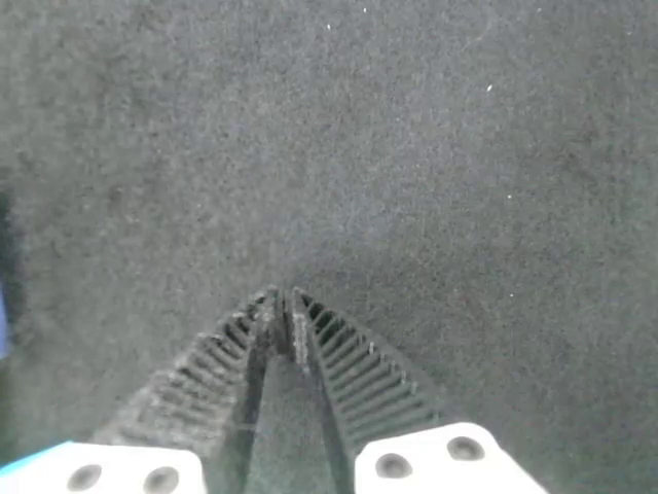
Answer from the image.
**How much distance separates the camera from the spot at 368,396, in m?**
roughly 0.091 m

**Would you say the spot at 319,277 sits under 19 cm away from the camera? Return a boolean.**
true

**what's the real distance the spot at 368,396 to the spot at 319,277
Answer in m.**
roughly 0.044 m

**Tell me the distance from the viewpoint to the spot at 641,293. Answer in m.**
roughly 0.134 m

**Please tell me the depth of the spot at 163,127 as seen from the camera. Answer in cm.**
roughly 12.6 cm

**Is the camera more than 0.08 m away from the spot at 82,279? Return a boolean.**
true

